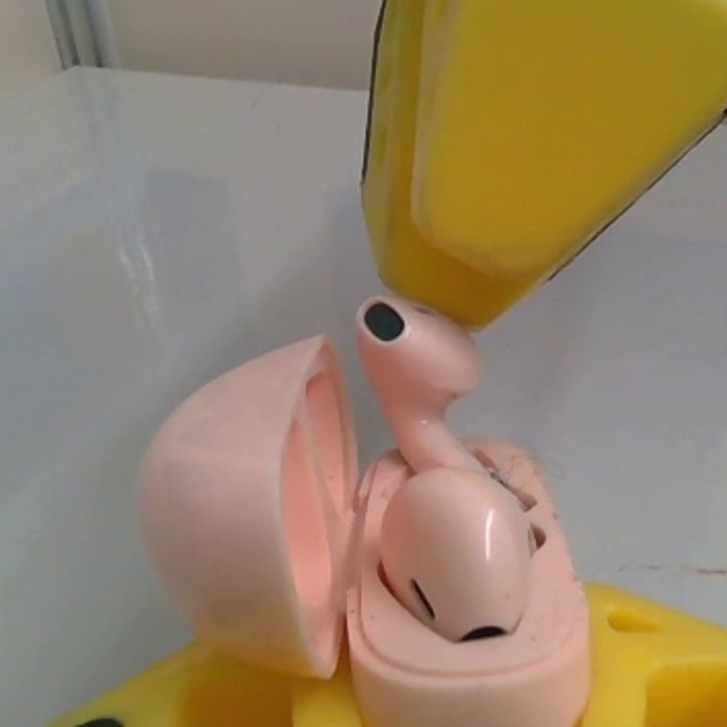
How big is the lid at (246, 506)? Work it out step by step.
True size ≈ 2.6 cm
Opposite edges: (236, 656), (256, 359)
Size in pixels = sqrt((256 - 236)^2 + (656 - 359)^2) = 298 px
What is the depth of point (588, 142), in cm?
7.9
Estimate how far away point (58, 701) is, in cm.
20.8
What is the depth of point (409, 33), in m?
0.115
